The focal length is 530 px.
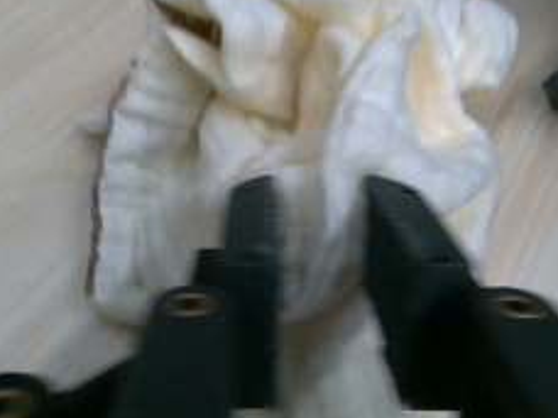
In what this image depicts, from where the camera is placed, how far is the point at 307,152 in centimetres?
10.6

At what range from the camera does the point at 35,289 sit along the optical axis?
13.4cm

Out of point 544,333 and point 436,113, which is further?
point 436,113

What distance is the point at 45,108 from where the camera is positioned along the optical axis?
0.158m

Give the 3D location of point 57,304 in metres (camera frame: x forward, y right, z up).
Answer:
(0.133, -0.055, -0.024)

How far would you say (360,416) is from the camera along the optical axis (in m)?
0.107

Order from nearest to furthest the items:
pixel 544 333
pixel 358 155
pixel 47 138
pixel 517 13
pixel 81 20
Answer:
pixel 544 333, pixel 358 155, pixel 47 138, pixel 81 20, pixel 517 13

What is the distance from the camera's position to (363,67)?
109 millimetres

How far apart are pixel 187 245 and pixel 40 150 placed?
66mm

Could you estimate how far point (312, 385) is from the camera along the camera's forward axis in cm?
10.4

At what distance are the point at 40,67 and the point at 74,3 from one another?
0.098ft

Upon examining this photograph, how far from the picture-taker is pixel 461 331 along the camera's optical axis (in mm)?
74

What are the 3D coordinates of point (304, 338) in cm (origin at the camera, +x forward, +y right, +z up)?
(10.4, 0.5, -2.5)

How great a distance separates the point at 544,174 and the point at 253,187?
122 mm

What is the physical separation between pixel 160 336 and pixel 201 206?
0.052m

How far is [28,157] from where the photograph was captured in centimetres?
15.0

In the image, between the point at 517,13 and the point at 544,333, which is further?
the point at 517,13

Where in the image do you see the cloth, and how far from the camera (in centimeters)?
(307, 103), 12.4 centimeters
